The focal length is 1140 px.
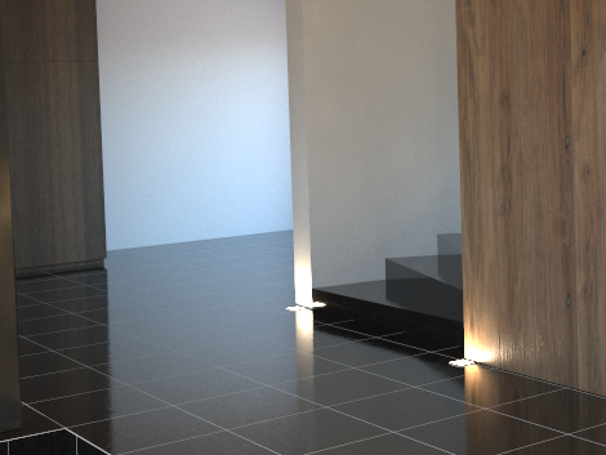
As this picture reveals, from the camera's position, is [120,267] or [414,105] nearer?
[414,105]

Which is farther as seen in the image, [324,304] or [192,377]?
[324,304]

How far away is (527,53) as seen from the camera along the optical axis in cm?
596

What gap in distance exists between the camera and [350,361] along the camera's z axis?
266 inches

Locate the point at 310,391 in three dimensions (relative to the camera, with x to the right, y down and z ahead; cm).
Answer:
(4, 86, 615)

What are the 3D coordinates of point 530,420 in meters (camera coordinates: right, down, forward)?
(1.08, 0.91, 5.41)

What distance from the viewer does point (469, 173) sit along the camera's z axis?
254 inches

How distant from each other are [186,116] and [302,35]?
444 cm

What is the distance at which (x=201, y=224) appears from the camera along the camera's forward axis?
12.7 meters

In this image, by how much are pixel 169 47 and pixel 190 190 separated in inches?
61.4

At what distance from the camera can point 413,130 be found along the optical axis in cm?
855

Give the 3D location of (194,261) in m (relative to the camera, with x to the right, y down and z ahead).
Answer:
(-1.03, 0.31, 11.10)

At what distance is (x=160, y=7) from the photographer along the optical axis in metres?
12.2

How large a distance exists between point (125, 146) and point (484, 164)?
645cm

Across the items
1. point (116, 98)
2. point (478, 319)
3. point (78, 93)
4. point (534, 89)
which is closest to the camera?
point (534, 89)

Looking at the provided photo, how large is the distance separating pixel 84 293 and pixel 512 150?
15.0ft

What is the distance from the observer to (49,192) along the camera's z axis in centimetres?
1080

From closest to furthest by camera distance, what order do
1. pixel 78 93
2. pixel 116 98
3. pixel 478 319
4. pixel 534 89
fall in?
1. pixel 534 89
2. pixel 478 319
3. pixel 78 93
4. pixel 116 98

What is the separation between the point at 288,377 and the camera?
648cm

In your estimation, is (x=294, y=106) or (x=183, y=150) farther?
(x=183, y=150)

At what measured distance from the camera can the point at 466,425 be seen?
5.39 m

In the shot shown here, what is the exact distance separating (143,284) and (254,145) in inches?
136

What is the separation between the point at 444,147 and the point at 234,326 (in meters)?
2.10
